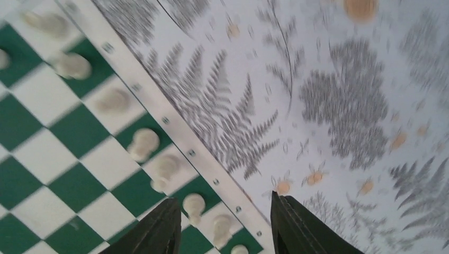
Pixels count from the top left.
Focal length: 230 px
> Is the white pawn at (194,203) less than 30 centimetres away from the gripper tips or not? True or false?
true
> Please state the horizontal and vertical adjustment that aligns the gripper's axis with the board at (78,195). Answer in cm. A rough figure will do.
left: 14 centimetres; down: 7 centimetres
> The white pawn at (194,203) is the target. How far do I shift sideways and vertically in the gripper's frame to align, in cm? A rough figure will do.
left: 3 centimetres; down: 8 centimetres
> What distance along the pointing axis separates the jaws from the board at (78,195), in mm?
approx. 81 millimetres
